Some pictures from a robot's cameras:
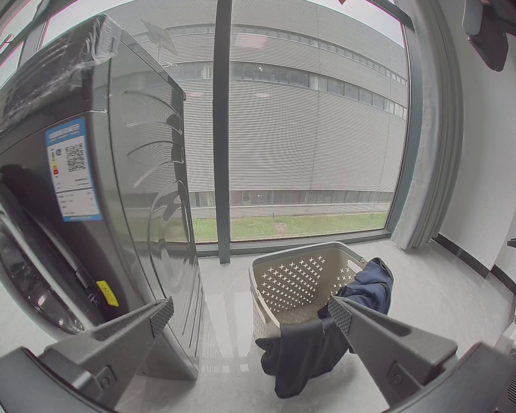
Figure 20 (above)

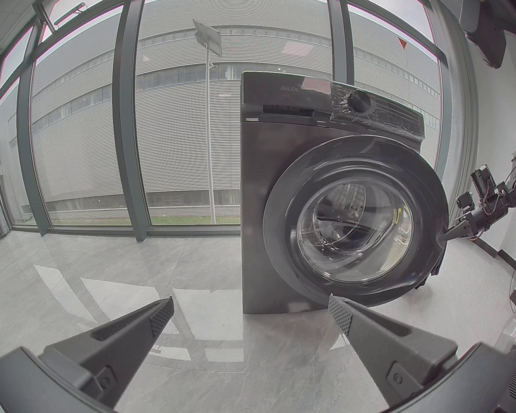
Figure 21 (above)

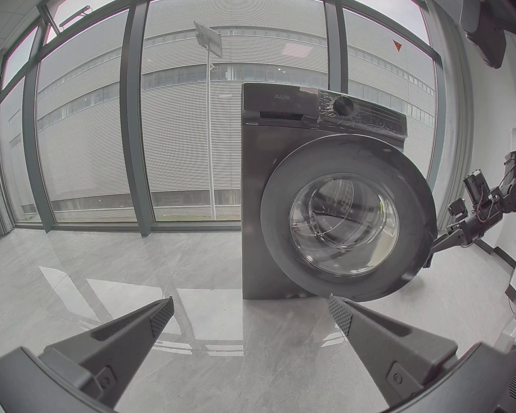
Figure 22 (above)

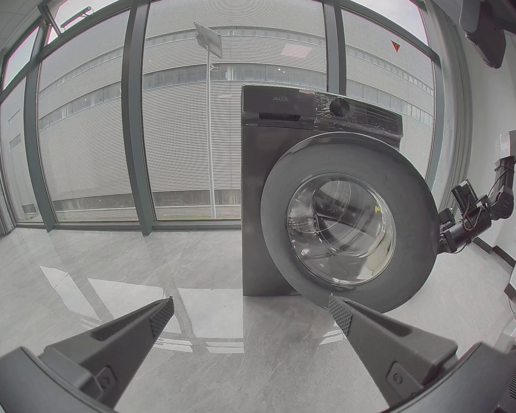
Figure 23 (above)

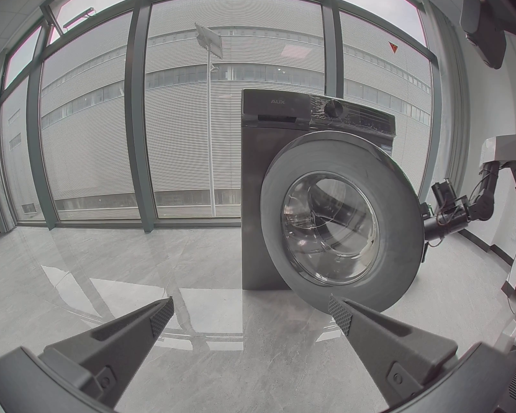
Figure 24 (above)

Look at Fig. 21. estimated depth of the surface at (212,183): 1151 mm.
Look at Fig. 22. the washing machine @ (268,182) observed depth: 463 mm.
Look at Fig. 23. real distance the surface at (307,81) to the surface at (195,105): 817 mm.
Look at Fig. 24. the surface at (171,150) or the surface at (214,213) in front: The surface at (171,150).
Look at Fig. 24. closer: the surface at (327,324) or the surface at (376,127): The surface at (376,127).
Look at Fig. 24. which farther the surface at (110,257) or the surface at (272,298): The surface at (110,257).
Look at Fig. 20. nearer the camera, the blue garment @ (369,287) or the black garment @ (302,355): The black garment.
